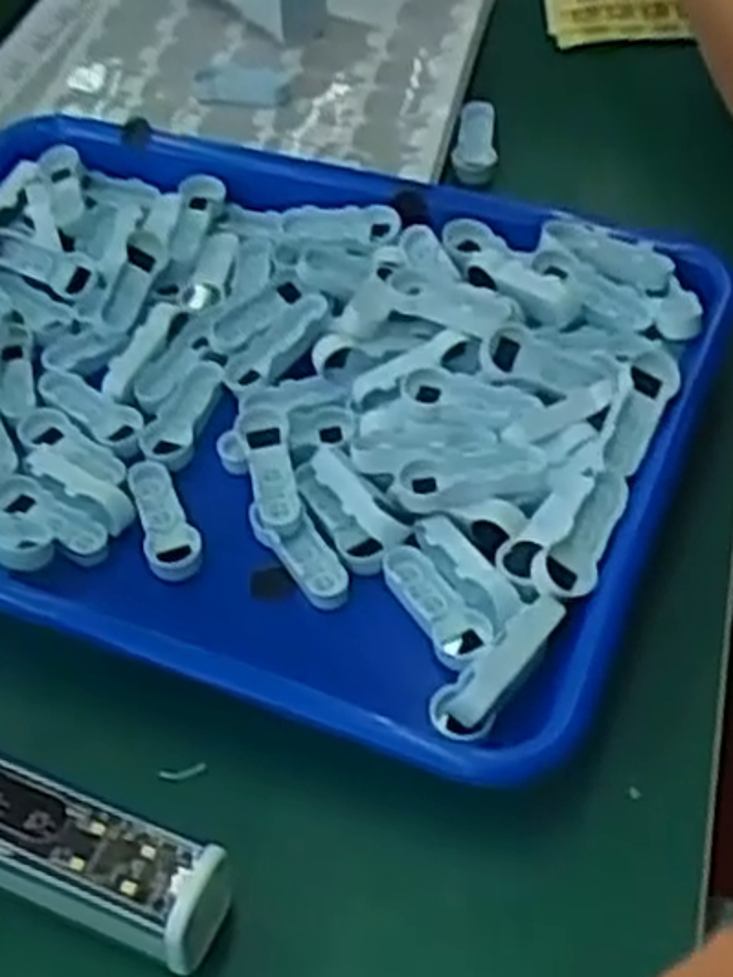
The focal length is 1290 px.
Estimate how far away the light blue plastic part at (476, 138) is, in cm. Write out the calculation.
Opposite edges: (474, 100), (473, 186)
Actual size ≈ 3.9 cm
Size in pixels = sqrt((474 - 473)^2 + (186 - 100)^2) = 86 px
Depth = focal length * actual size / size in pixels = 1290 * 3.9 / 86 = 58.5 cm
